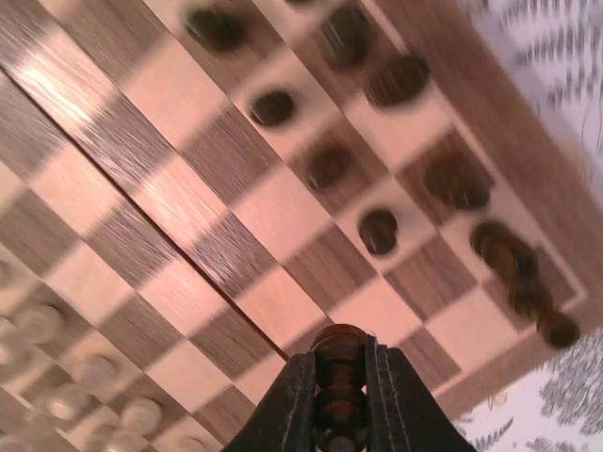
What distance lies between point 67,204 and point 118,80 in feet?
0.18

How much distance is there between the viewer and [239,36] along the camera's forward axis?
147 mm

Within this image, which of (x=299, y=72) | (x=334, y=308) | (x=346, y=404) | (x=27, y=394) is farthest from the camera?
(x=27, y=394)

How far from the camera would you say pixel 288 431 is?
6.1cm

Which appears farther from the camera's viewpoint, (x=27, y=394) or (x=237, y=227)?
(x=27, y=394)

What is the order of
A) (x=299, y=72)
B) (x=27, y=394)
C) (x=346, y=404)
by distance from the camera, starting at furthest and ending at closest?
(x=27, y=394), (x=299, y=72), (x=346, y=404)

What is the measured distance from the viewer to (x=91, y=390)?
0.19m

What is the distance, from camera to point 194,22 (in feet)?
0.42

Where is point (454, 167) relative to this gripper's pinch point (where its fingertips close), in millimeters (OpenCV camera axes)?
(44, -56, 47)

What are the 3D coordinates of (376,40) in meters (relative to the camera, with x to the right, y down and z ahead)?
(0.027, -0.067, 0.145)

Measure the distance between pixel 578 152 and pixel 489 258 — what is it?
76 mm

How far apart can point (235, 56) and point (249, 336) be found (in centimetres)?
11.6

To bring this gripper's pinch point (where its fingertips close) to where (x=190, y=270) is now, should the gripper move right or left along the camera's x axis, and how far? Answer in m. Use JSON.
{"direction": "left", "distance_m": 0.058}

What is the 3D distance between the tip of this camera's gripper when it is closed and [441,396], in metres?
0.11

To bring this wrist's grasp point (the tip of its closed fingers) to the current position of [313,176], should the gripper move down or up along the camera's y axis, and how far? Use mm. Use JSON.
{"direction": "up", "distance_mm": 54}

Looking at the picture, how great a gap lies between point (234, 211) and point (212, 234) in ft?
0.04

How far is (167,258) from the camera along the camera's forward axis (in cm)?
17.8

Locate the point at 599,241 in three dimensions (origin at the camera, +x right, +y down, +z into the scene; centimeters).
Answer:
(12.2, 0.6, 15.4)

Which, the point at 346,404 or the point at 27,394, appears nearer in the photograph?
the point at 346,404

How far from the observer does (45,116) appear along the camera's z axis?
16.6cm

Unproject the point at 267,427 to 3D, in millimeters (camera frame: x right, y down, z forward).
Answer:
(-5, 30, 61)

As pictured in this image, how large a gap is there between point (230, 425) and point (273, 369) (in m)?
0.04

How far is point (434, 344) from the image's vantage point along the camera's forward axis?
0.574 ft

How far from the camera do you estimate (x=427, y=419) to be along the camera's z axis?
6.0cm

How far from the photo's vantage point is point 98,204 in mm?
174

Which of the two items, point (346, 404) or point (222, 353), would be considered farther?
point (222, 353)

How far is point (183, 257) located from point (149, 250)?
0.048ft
